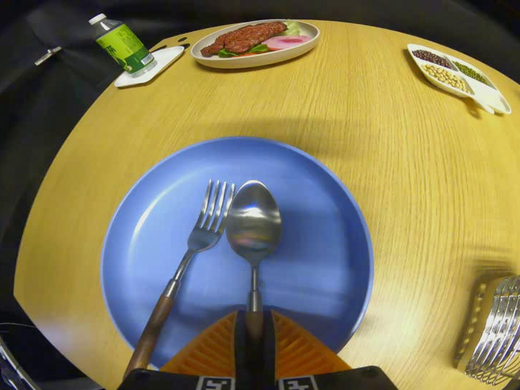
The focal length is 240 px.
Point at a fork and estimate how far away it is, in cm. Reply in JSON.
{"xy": [211, 219], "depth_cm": 18.1}
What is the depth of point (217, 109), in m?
0.235
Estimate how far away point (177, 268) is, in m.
0.177
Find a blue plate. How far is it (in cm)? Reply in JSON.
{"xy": [317, 272], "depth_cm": 15.2}
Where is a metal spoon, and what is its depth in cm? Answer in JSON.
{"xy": [253, 219], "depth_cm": 16.2}
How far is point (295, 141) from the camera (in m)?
0.198
